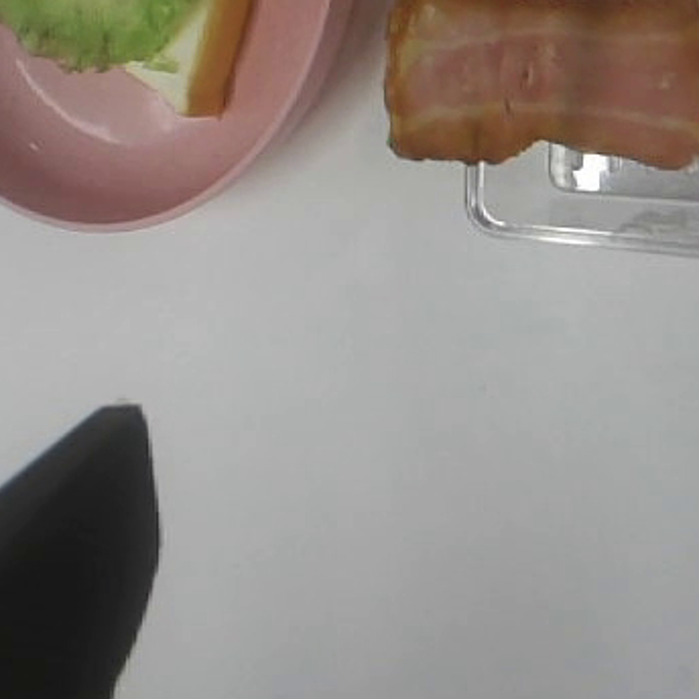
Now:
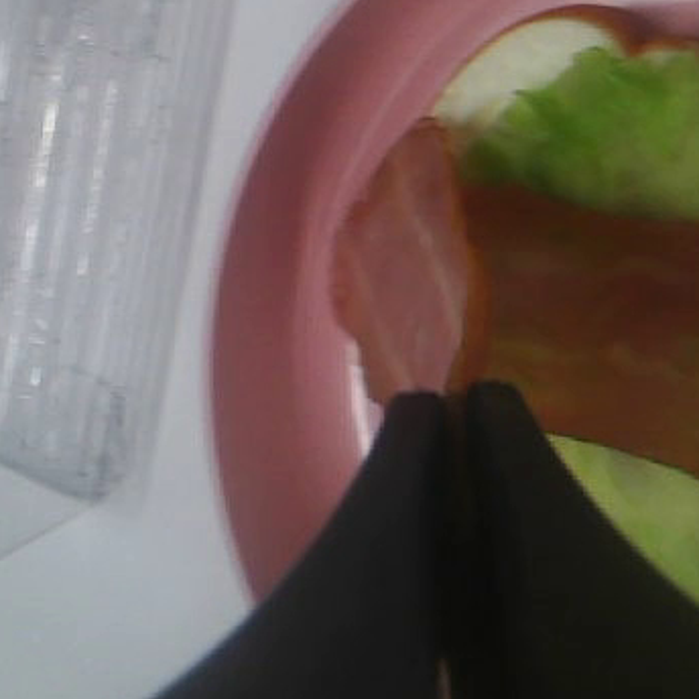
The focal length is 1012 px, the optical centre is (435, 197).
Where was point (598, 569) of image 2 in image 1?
on the gripper
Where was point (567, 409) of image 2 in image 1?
out of view
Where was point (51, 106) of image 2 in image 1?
out of view
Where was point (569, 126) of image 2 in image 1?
out of view
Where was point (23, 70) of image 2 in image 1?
out of view
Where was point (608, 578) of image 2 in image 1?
on the gripper
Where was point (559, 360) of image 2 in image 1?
out of view
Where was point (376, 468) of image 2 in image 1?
on the gripper
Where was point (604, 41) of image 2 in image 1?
out of view
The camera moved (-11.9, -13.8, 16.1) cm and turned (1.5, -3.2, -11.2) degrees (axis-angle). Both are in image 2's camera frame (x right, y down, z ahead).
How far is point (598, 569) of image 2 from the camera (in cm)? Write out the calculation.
In image 1: it moves with the camera, so can't triangulate
Depth by eye ≈ 7.9 cm
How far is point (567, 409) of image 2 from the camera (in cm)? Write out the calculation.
In image 1: out of view, so can't triangulate
Depth by eye ≈ 18.9 cm
